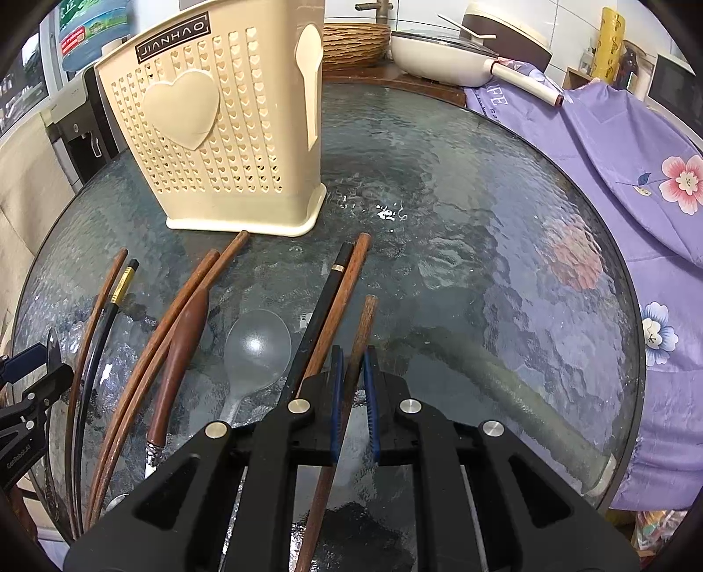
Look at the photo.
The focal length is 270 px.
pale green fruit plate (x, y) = No pale green fruit plate in view.
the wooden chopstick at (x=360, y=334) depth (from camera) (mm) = 135
